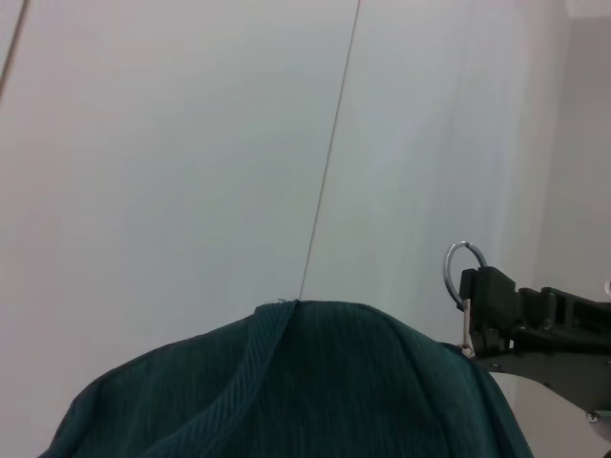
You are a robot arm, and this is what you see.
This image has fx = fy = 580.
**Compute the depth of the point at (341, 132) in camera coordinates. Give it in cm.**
64.6 cm

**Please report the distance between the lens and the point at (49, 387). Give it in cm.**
40.2 cm

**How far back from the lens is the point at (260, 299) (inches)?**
22.9 in

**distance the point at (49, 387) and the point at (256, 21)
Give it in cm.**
34.3 cm

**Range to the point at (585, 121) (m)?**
1.268 m

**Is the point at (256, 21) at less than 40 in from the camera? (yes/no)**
Yes

